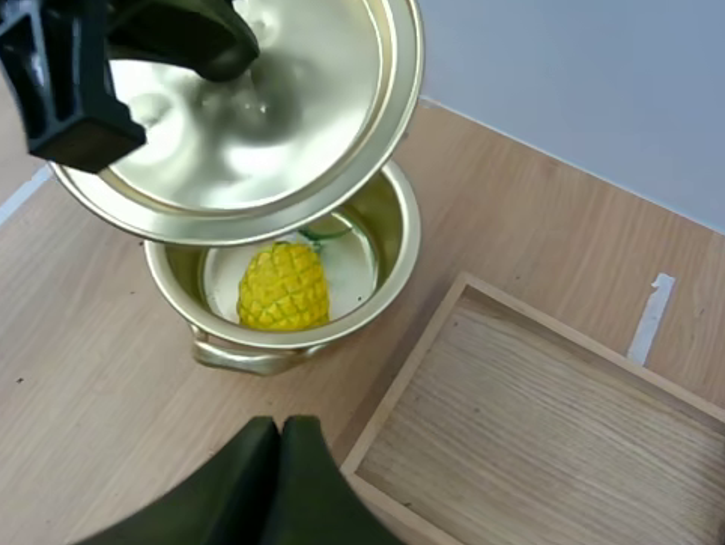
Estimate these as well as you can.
Q1. How far from the camera would you say the point at (659, 246) is (centimetres)?
A1. 44.1 cm or so.

Q2. How far from the camera would you say the yellow pineapple at (280, 286) is (centimetres)?
A2. 34.4 cm or so.

Q3. How far from the camera would you say the point at (591, 116) is (centimetres)?
A3. 43.0 cm or so.

Q4. How far from the camera would you say the point at (393, 366) is (centimetres)?
A4. 38.6 cm or so.

